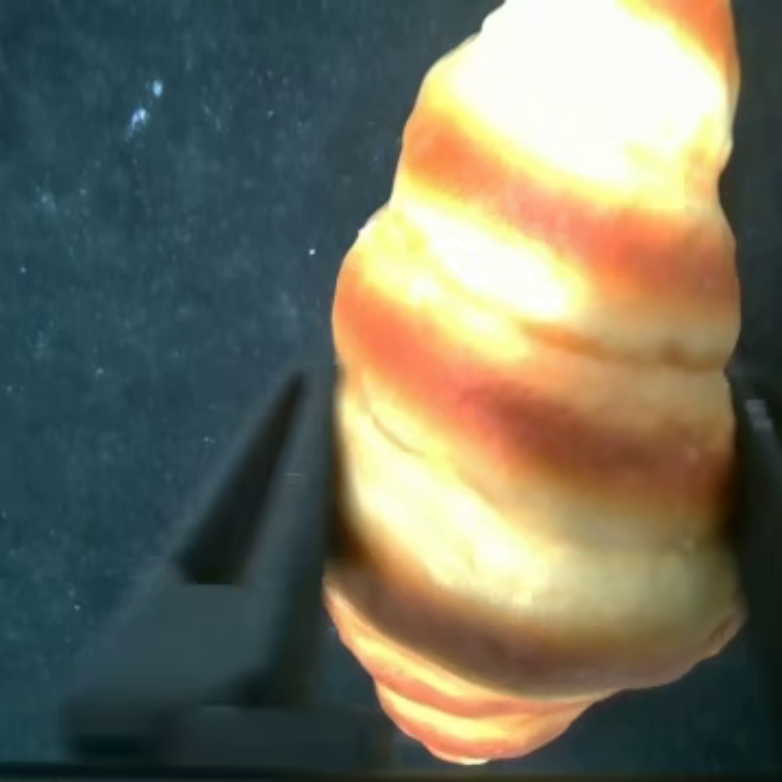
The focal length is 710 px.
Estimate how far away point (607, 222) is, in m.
0.083
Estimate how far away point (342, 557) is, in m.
0.098
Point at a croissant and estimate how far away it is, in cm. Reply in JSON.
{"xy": [531, 589], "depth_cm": 8.8}
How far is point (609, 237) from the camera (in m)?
0.084
